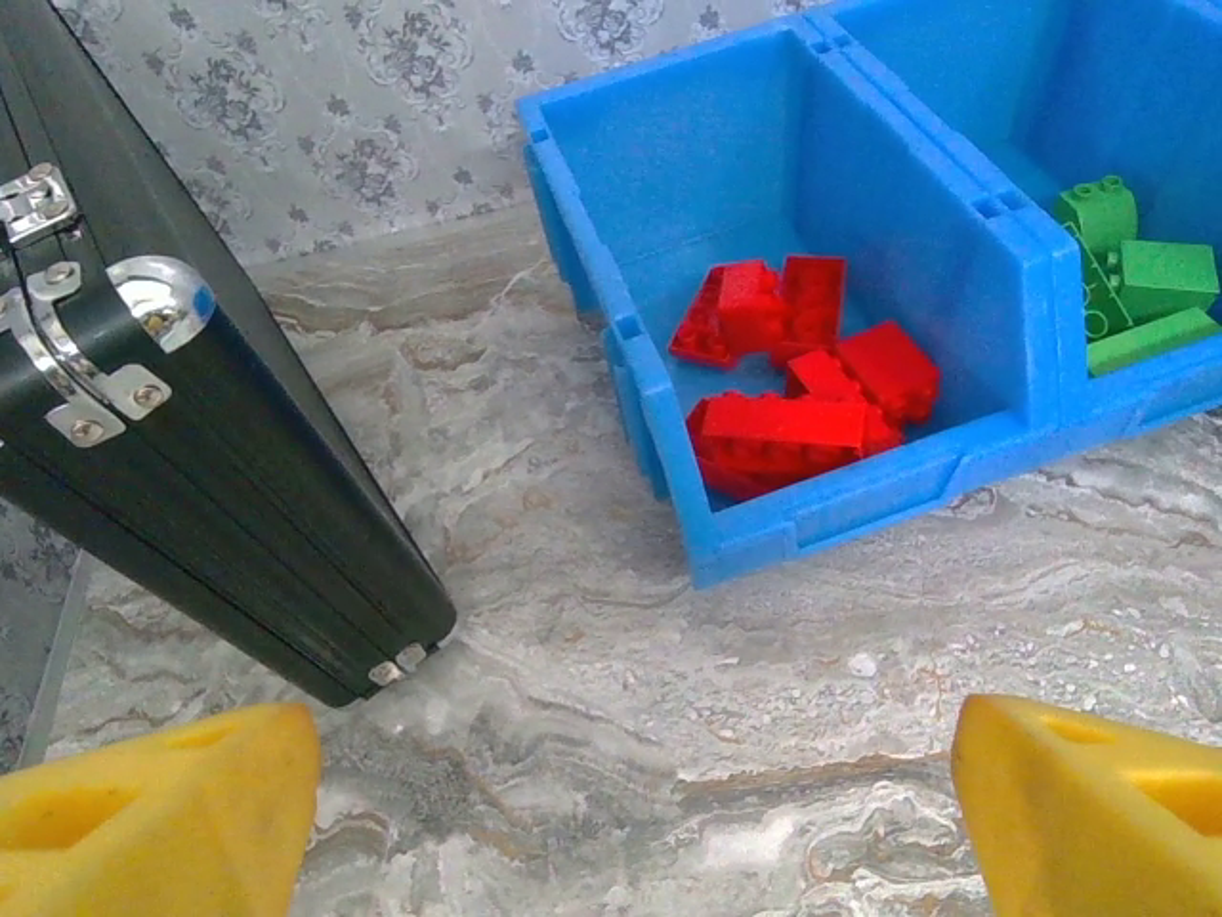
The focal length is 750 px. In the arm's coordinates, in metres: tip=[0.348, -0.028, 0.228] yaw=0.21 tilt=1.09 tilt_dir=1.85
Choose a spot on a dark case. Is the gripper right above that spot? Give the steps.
Dark case: at (174, 480)
Going straight down, the gripper lands: below the picture
Error right in the picture: about -0.120 m
Error up in the picture: about 0.080 m
Picture right, in the arm's axes = (cos(yaw), sin(yaw)) = (cos(0.21), sin(0.21)) = (0.978, 0.208)
Picture up, in the arm's axes = (-sin(yaw), cos(yaw)) = (-0.208, 0.978)
Move = error right * picture right + error up * picture up = -0.120 * (0.978, 0.208) + 0.080 * (-0.208, 0.978) = (-0.134, 0.053) m
Target = tip + move = (0.348, -0.028) + (-0.134, 0.053) = (0.214, 0.025) m
Length of the move = sqrt((-0.134)^2 + 0.053^2) = 0.144 m
Lined up (within 0.02 m)? 0.144 >= 0.02, so no
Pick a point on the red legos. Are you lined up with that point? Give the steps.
Red legos: at (802, 383)
Going straight down, the gripper lands: below the picture
Error right in the picture: about 0.056 m
Error up in the picture: about 0.204 m
Picture right, in the arm's axes = (cos(yaw), sin(yaw)) = (cos(0.21), sin(0.21)) = (0.978, 0.208)
Picture up, in the arm's axes = (-sin(yaw), cos(yaw)) = (-0.208, 0.978)
Move = error right * picture right + error up * picture up = 0.056 * (0.978, 0.208) + 0.204 * (-0.208, 0.978) = (0.012, 0.211) m
Target = tip + move = (0.348, -0.028) + (0.012, 0.211) = (0.360, 0.183) m
Length of the move = sqrt(0.012^2 + 0.211^2) = 0.211 m
Lined up (within 0.02 m)? 0.211 >= 0.02, so no
